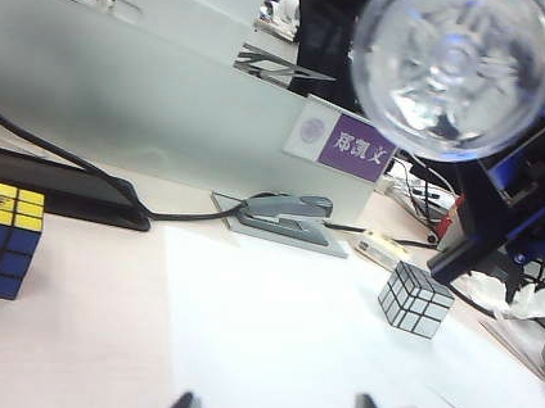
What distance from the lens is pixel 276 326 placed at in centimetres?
56.4

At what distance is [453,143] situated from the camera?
263 millimetres

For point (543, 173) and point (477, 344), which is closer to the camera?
point (543, 173)

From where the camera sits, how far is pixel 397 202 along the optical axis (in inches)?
48.04

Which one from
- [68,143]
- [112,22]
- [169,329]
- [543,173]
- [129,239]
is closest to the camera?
[543,173]

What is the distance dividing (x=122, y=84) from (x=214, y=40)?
0.189 meters

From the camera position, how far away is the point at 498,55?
0.245 m

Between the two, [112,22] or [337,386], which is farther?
[112,22]

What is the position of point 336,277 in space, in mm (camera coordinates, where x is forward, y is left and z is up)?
(722, -79, -91)

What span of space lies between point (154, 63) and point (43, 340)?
36.7 centimetres

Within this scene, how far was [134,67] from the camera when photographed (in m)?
0.677

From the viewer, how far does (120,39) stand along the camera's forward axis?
655 millimetres

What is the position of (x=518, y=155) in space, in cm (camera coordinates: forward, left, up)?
(33.4, -14.6, 2.8)

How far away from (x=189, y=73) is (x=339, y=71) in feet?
5.796

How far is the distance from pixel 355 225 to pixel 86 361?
56.8cm

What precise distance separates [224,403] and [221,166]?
1.299 feet

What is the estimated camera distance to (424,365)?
0.624m

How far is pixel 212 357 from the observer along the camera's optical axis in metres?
0.479

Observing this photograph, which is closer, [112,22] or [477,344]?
[112,22]

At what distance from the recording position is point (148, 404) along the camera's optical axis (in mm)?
406

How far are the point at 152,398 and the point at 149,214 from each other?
258mm

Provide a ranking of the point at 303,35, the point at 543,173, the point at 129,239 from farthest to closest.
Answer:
1. the point at 303,35
2. the point at 129,239
3. the point at 543,173

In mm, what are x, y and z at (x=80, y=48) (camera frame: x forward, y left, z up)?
(646, 205, 169)
